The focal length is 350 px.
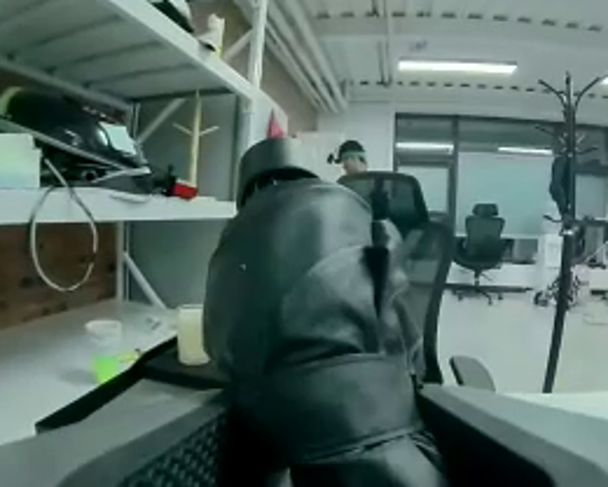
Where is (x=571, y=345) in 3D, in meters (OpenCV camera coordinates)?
(2.213, 0.890, 2.467)

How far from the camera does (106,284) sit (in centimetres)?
140.5

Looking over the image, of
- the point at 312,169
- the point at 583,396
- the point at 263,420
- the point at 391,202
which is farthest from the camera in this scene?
the point at 391,202

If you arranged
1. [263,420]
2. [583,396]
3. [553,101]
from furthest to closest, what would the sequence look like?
[553,101] > [583,396] > [263,420]

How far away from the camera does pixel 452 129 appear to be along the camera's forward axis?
4379mm

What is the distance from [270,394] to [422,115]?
16.472 ft

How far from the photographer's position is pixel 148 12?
64.4cm

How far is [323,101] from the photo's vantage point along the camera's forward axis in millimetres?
4387

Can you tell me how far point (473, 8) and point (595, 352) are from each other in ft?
10.09

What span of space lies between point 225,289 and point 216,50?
3.131 feet

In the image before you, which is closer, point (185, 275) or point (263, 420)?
point (263, 420)

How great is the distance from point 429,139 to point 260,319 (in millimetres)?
4910

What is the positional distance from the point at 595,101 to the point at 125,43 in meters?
5.62

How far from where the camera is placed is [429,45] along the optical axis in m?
3.31

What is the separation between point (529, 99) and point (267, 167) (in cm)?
536.3

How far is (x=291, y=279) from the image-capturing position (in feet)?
0.34

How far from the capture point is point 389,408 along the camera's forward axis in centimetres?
9.3

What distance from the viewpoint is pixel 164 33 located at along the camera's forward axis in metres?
0.71

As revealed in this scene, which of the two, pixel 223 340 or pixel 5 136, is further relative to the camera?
pixel 5 136

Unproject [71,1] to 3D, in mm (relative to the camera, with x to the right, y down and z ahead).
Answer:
(-505, -504, 583)

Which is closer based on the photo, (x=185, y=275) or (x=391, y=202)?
(x=391, y=202)

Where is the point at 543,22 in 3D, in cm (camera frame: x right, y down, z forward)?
(220.0, -202.0, 248.7)

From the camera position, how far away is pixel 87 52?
2.814 ft
